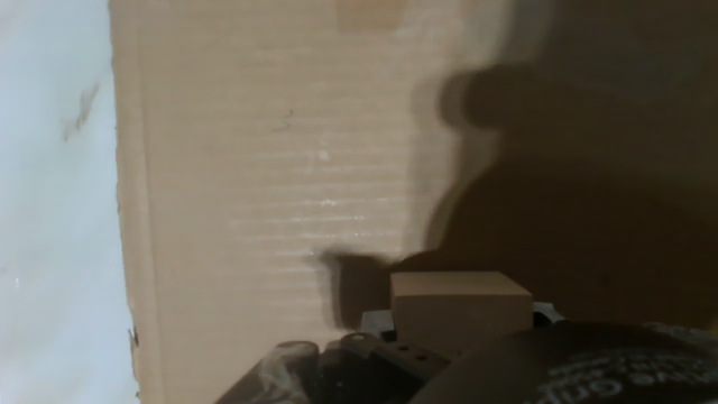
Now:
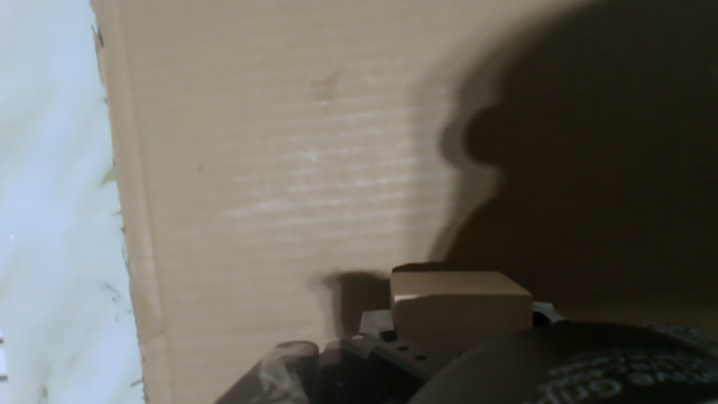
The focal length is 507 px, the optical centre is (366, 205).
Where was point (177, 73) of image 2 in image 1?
[208, 376]
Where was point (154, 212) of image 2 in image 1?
out of view
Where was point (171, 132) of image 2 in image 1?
out of view
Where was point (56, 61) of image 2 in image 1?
[91, 351]
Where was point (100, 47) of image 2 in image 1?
[134, 345]
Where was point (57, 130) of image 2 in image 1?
out of view
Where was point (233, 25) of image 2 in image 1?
[265, 335]
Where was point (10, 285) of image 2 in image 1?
out of view
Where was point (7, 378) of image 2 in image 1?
out of view
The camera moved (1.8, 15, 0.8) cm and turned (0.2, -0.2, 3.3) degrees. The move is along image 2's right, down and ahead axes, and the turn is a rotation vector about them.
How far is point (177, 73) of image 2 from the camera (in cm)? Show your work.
Same point in image 1: (208, 376)
Lens distortion: small
Without the rotation = (208, 376) rotated by (-0.2, 0.2, -3.3) degrees = (220, 387)
Disparity in y = 387 - 73 = 314 px
Pixels from centre = 387 - 205 = 182 px
Depth = (focal length × move down - pixels from centre × move ahead) / disparity = (507 × 15 - 182 × 0.8) / 314 = (7605 - 145.6) / 314 = 7459.4 / 314 = 23.8 cm
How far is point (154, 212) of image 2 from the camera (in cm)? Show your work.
Same point in image 1: out of view, so can't triangulate
Estimated depth ≈ 24.5 cm
